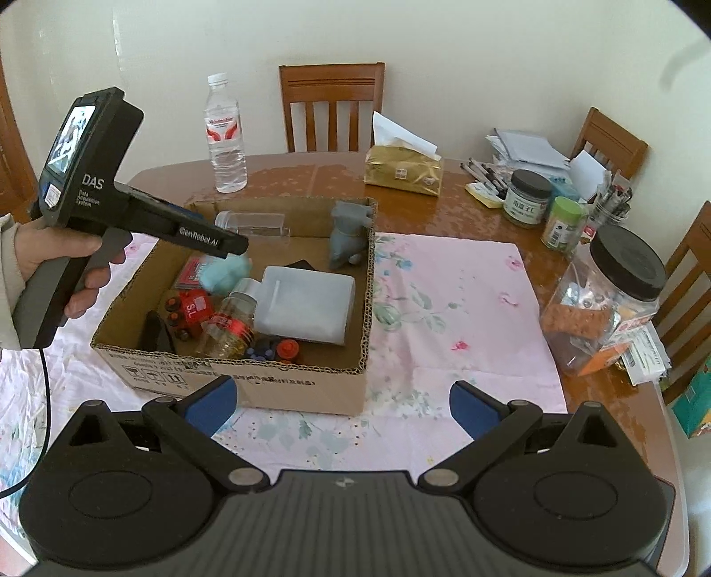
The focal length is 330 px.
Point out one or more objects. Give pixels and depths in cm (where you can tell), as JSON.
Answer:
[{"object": "pink floral cloth", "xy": [458, 284], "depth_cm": 38.7}, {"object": "green-lidded container", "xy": [563, 224], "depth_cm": 40.3}, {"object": "dark-lidded jar", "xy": [528, 198], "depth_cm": 43.8}, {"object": "clear water bottle", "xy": [225, 138]}, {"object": "big clear black-lidded jar", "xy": [605, 298]}, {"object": "gold tissue box", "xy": [403, 171], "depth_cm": 51.3}]

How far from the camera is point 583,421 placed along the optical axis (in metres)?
0.07

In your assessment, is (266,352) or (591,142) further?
(591,142)

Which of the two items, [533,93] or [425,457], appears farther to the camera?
[533,93]

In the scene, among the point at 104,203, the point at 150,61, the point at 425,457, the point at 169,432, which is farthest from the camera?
the point at 150,61

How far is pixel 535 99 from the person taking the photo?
1003 mm

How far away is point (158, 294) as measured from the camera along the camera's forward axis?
347 millimetres

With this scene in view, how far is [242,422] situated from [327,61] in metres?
1.24

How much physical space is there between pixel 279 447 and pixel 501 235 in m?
0.42

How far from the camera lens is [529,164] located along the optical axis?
93.1cm

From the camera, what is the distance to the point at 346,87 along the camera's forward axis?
3.348 ft

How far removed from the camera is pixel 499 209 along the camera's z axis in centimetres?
51.2

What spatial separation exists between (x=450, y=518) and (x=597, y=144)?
1.48 metres

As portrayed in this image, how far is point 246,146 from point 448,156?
859 millimetres

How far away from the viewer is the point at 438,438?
0.26 meters

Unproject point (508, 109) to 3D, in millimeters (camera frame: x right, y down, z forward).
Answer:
(667, -800, 1061)

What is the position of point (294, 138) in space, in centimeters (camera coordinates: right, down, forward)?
(-20.3, -65.8, 118.1)

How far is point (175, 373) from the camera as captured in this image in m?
0.25
